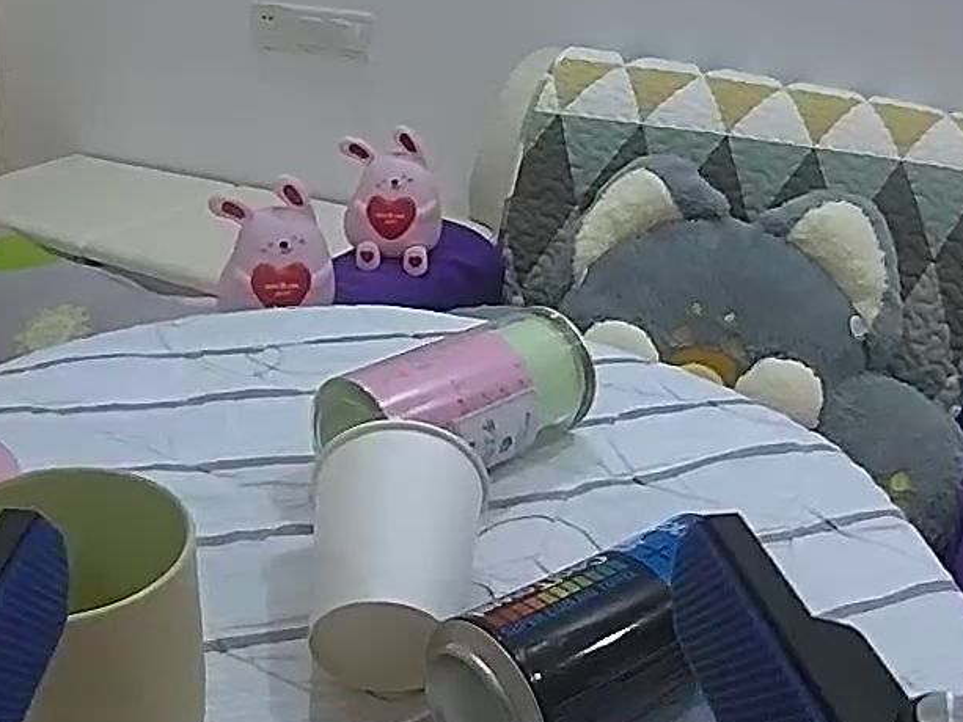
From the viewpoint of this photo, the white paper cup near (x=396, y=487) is 34.7 centimeters away.
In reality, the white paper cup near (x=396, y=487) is 5.6 centimeters wide.
